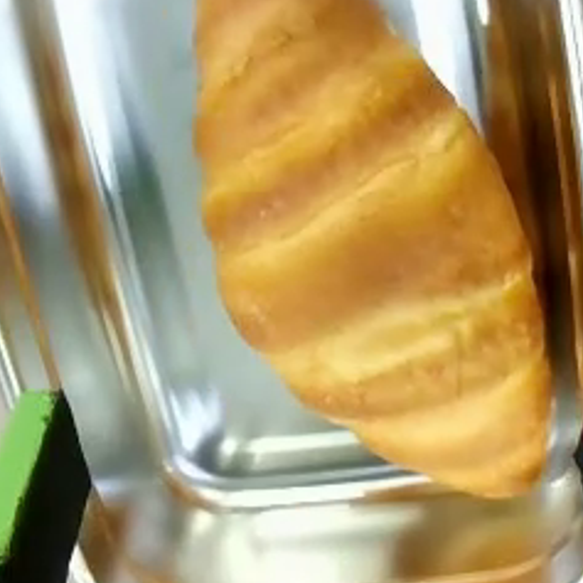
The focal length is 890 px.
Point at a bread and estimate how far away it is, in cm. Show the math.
Pixel: (357, 215)
Endpoints: (207, 236), (510, 196)
Apparent size = √((510 - 207)² + (236 - 196)²) = 306 px
Actual size ≈ 6.3 cm
Depth = focal length × actual size / apparent size = 890 × 6.3 / 306 = 18.3 cm
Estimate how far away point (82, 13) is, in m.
0.21
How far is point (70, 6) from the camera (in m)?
0.21
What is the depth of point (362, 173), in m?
0.17
